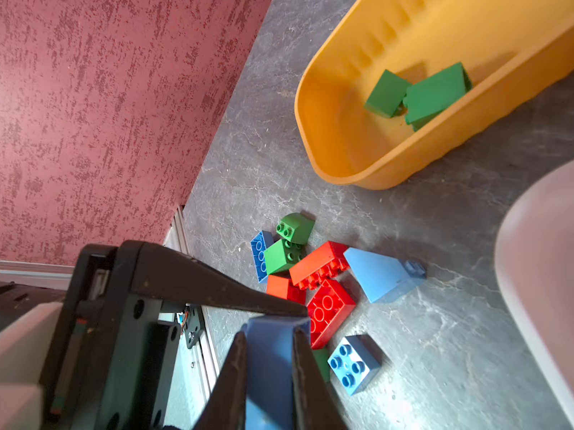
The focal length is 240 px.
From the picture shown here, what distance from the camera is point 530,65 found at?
0.149 metres

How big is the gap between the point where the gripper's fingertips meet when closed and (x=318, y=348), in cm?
19.1

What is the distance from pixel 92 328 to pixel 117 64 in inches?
24.58

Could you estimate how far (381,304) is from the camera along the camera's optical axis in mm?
237

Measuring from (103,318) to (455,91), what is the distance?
0.254m

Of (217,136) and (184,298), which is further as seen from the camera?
(217,136)

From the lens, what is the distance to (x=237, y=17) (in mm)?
570

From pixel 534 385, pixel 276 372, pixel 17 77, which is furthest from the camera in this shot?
pixel 17 77

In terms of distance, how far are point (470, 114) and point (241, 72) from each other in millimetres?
608

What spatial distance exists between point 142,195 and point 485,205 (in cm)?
74.8

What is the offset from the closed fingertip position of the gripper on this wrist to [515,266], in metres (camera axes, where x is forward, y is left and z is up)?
(0.034, -0.119, 0.025)

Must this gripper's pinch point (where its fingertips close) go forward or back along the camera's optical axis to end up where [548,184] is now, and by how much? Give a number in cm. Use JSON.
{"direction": "forward", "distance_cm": 3.0}

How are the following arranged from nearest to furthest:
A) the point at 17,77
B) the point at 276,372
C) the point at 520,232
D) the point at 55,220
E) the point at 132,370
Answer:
1. the point at 276,372
2. the point at 132,370
3. the point at 520,232
4. the point at 17,77
5. the point at 55,220

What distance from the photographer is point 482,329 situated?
184 millimetres

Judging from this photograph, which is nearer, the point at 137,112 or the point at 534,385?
the point at 534,385

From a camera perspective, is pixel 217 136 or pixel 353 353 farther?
pixel 217 136

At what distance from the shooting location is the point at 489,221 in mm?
193

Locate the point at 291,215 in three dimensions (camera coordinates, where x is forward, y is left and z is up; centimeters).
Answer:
(32.7, -0.5, 0.0)

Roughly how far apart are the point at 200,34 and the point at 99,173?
41.6cm

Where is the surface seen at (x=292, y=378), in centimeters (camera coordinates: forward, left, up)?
(7.2, -0.1, -4.4)

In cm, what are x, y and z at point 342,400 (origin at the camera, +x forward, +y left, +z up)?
(24.6, -5.2, -16.8)

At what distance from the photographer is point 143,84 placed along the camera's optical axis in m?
0.542

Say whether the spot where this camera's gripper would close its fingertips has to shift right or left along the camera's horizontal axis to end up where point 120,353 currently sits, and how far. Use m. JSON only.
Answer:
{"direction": "left", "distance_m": 0.055}

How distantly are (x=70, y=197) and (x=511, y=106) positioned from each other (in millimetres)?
833

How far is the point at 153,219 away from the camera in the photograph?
727 mm

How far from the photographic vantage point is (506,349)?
0.174 metres

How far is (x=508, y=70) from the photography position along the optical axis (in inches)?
5.66
